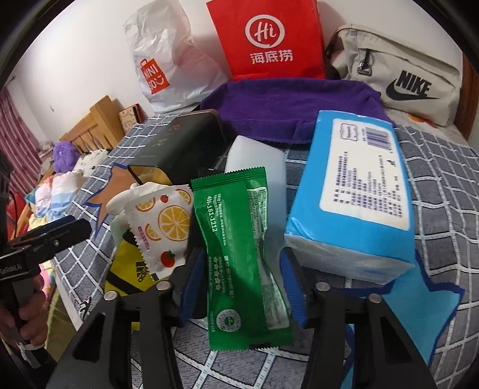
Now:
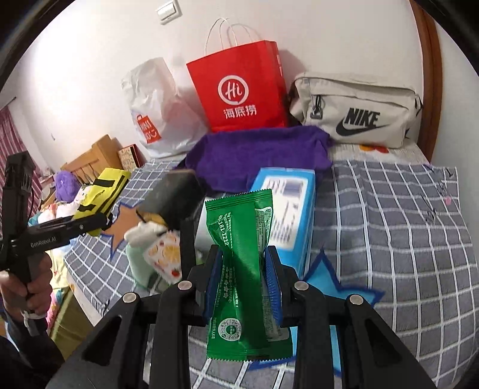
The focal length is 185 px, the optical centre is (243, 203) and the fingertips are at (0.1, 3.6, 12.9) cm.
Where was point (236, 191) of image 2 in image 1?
[279, 141]
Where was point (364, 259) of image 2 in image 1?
[450, 247]
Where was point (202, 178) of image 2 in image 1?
[227, 123]
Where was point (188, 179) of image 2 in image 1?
[206, 123]
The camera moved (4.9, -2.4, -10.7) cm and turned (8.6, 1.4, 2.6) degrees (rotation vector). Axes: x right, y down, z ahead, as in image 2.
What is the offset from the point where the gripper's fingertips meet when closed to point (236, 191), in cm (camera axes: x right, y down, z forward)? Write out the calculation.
Same point in image 1: (279, 141)
Lens distortion: small
Corrected for the turn = (279, 141) rotated by (-8.6, -1.4, -2.6) degrees = (271, 169)
Disparity in x = 271 - 236 = 35 px
Pixels from centre = 271 - 243 = 28 px
Depth = (focal length × move right - pixels from centre × move ahead) / disparity = (185 × 4.9 - 28 × (-10.7)) / 35 = (906.5 - (-299.6)) / 35 = 1206.1 / 35 = 34.5 cm
Right of the camera = (x - centre x) × depth / focal length = (236 - 243) × 34.5 / 185 = -1.3 cm
Down from the camera = (y - centre y) × depth / focal length = (191 - 203) × 34.5 / 185 = -2.2 cm
From the fingertips = (right, down, depth) - fingertips = (-1.3, -2.2, 34.5) - (0.1, 3.6, 12.9) = (-1.4, -5.8, 21.6) cm
Between the fingers? no
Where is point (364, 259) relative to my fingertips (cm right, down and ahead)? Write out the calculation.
Same point in image 1: (450, 247)
Lens distortion: too large to triangulate
Depth ≈ 19.0 cm
Right of the camera ≈ 15.4 cm
Down from the camera ≈ 7.1 cm
From the fingertips = (right, down, depth) - fingertips = (15.4, 7.1, 19.0) - (0.1, 3.6, 12.9) = (15.3, 3.5, 6.1) cm
Between the fingers? no
